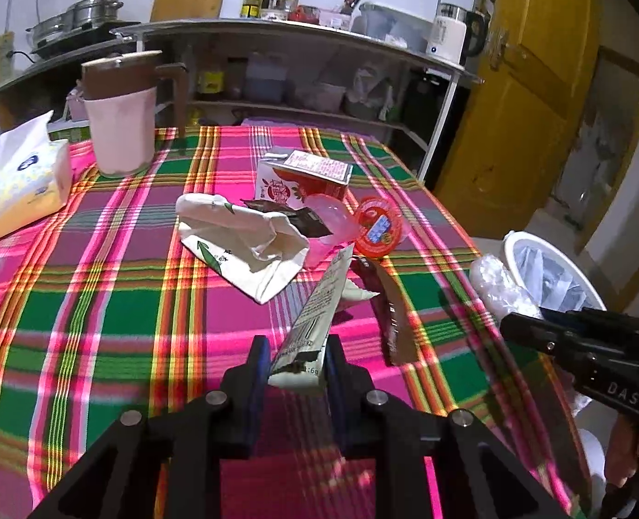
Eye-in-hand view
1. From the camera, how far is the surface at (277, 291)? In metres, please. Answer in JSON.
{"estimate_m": 0.178}
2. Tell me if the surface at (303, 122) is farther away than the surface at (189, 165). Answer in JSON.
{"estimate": true}
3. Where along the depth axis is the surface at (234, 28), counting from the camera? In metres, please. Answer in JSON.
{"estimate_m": 0.638}
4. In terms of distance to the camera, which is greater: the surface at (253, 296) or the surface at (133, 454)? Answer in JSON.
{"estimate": "surface at (253, 296)"}
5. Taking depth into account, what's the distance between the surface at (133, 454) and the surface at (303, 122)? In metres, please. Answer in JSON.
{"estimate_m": 1.195}
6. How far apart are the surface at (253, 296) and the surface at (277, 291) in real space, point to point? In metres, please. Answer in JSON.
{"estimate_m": 0.016}
